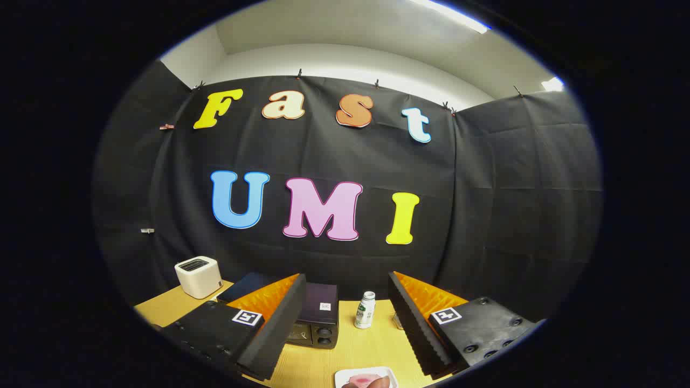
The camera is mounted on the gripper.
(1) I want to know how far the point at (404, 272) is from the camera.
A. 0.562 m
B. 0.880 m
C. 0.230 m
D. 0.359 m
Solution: B. 0.880 m
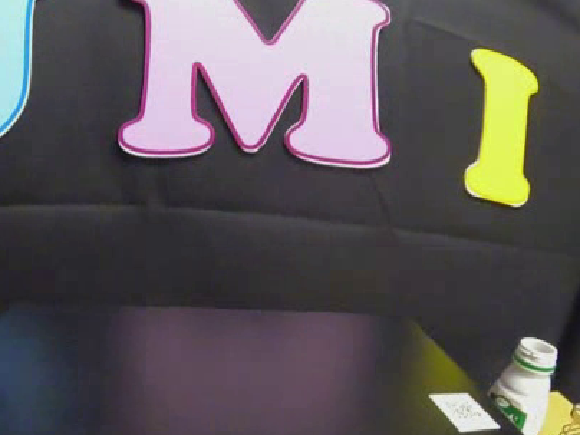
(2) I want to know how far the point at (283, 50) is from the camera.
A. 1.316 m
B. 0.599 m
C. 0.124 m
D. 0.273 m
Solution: B. 0.599 m
